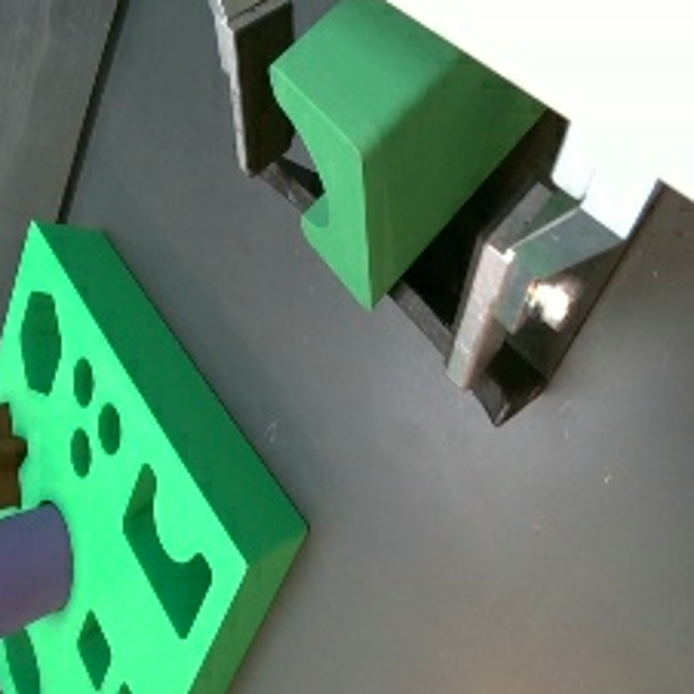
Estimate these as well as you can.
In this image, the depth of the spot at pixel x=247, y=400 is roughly 27.6 cm.
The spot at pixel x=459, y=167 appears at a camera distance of 15.1 cm.
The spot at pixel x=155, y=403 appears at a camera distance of 25.0 cm.
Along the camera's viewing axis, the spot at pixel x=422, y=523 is 22.4 cm out.
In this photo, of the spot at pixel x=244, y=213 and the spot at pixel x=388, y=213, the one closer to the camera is the spot at pixel x=388, y=213.
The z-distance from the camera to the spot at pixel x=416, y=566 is 22.6 cm.
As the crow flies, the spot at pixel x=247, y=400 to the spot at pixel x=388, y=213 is 16.7 cm.
